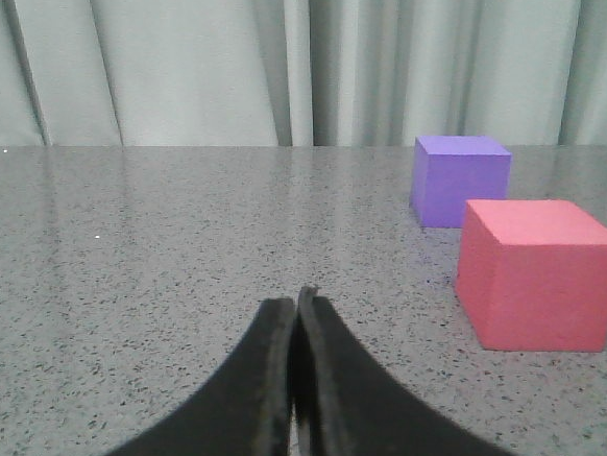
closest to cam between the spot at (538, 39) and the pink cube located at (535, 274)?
The pink cube located at (535, 274) is in front.

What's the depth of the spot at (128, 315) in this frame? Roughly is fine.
0.29 metres.

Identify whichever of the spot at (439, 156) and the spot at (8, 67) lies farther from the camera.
The spot at (8, 67) lies farther out.

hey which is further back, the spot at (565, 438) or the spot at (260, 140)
The spot at (260, 140), it's more distant.

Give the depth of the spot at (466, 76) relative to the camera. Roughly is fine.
Around 0.66 metres.

